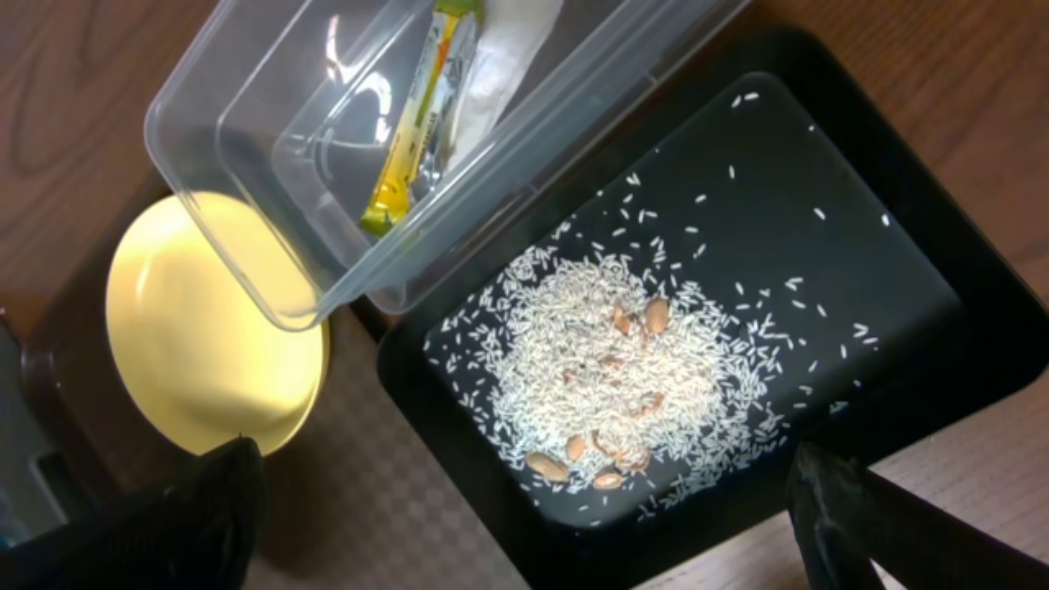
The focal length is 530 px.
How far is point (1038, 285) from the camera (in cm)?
23.7
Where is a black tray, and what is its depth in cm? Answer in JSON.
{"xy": [962, 322], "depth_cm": 24.7}
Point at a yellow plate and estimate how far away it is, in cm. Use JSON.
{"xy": [220, 374], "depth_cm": 38.1}
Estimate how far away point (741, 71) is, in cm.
25.9
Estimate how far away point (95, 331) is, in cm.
41.5
